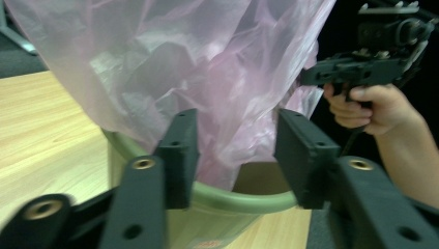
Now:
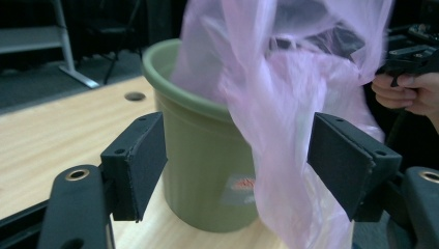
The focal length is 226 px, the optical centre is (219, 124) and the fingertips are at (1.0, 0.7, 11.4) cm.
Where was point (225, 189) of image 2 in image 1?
[186, 247]
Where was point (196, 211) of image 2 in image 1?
out of view
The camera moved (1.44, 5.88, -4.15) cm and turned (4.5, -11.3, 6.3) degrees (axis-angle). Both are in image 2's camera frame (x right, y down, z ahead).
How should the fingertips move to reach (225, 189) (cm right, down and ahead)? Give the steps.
Match in image 1: (186, 247)
Lens distortion: small
With the camera's turn undone = (186, 247) rotated by (-4.5, 11.3, -6.3) degrees = (246, 271)
Disparity in y = 271 − 189 = 82 px
Pixels from centre = 271 − 124 = 147 px
Depth = (focal length × move down − pixels from centre × move ahead) ÷ disparity = (226 × 5.88 − 147 × (-4.15)) ÷ 82 = (1328.88 − (-610.05)) ÷ 82 = 1938.93 ÷ 82 = 23.6 cm
Right of the camera = (x − centre x) × depth ÷ focal length = (225 − 219) × 23.6 ÷ 226 = 0.6 cm
Down from the camera = (y − centre y) × depth ÷ focal length = (189 − 124) × 23.6 ÷ 226 = 6.8 cm
Offset = (right, down, depth) − fingertips = (0.6, 6.8, 23.6) − (1.0, 0.7, 11.4) = (-0.4, 6.1, 12.2) cm
Between the fingers? no
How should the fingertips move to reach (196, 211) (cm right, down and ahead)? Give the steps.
Match in image 1: out of view, so can't triangulate
Depth by eye ≈ 27.5 cm
Right of the camera = (x − centre x) × depth ÷ focal length = (196 − 219) × 27.5 ÷ 226 = -2.8 cm
Down from the camera = (y − centre y) × depth ÷ focal length = (211 − 124) × 27.5 ÷ 226 = 10.6 cm
Offset = (right, down, depth) − fingertips = (-2.8, 10.6, 27.5) − (1.0, 0.7, 11.4) = (-3.8, 9.9, 16.1) cm
Between the fingers? no
